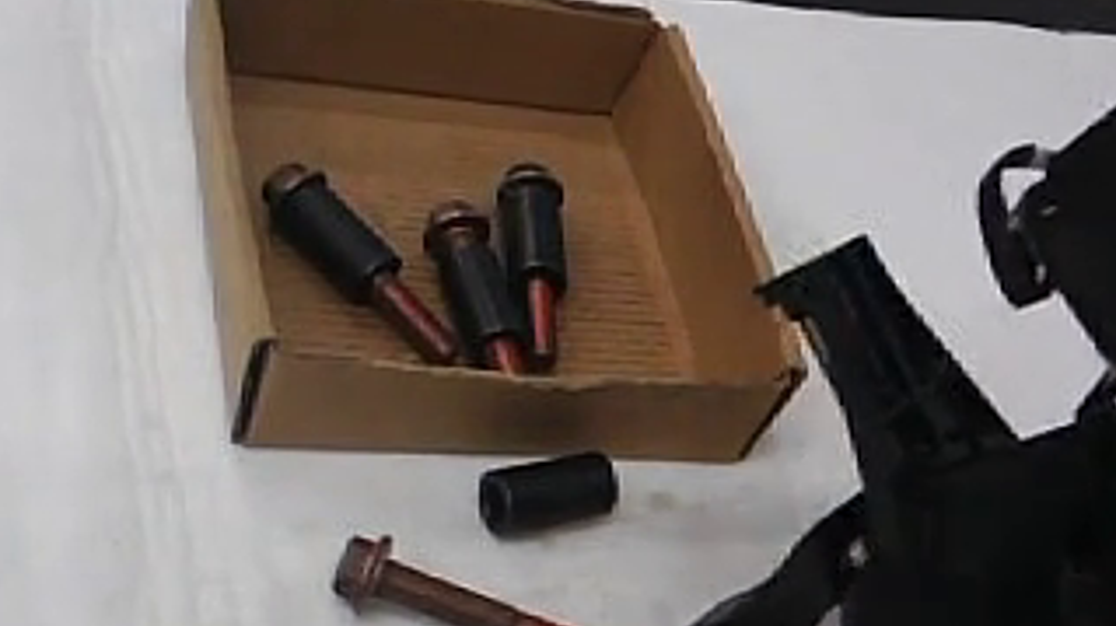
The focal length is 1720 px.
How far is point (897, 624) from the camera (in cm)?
30.5
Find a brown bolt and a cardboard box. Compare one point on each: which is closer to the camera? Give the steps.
Brown bolt: at (369, 571), depth ~ 41.0 cm
Cardboard box: at (400, 82), depth ~ 54.5 cm
Compare the depths: 41.0 < 54.5
Closer: brown bolt
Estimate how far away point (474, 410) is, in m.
0.45
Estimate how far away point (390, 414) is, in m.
0.44
